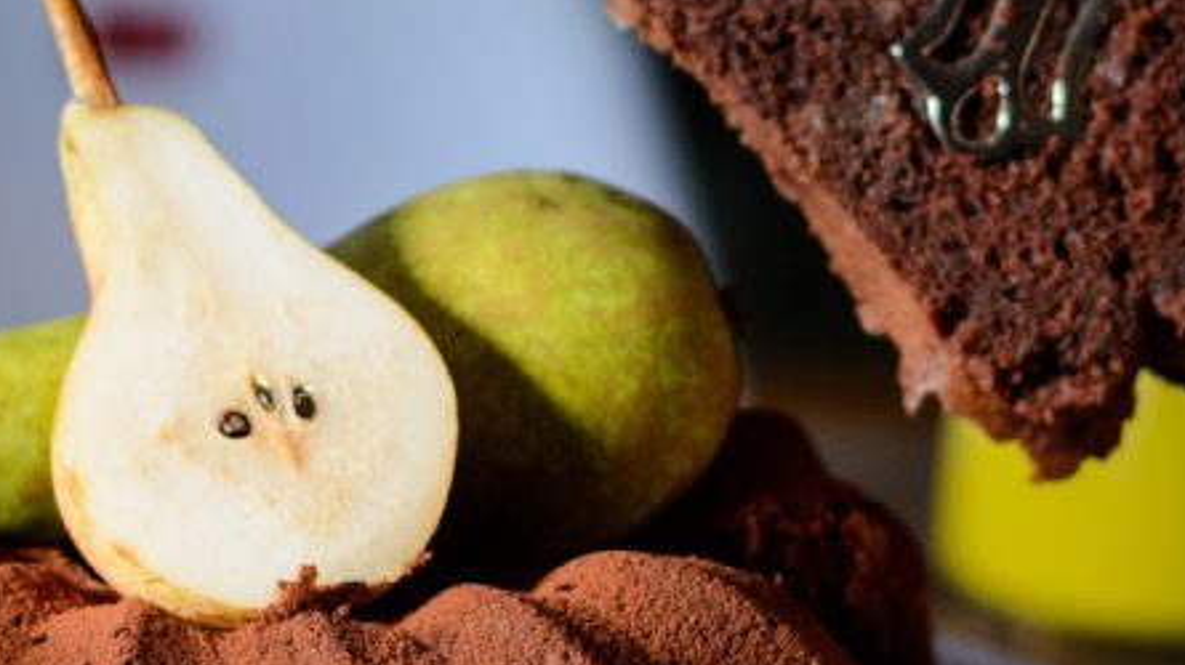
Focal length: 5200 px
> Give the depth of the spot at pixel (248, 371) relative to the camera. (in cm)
76.1 centimetres
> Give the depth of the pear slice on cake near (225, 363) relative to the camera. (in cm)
76.2 centimetres
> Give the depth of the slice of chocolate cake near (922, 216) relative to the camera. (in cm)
80.5 centimetres
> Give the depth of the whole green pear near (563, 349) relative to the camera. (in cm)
78.5 centimetres
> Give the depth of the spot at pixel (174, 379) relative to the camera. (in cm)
76.0 centimetres
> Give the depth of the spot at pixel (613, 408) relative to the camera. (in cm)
78.8 centimetres
